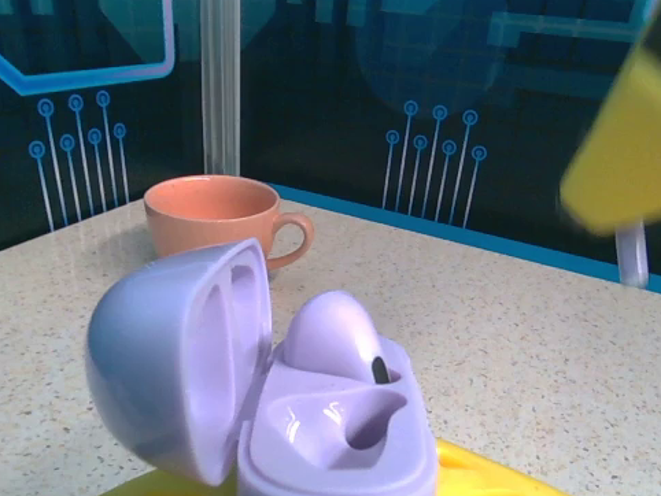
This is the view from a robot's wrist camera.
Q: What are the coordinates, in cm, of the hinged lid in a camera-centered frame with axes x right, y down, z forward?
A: [-1.4, 0.6, 5.2]
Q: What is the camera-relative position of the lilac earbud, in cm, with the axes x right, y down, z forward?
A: [0.1, 0.9, 7.2]
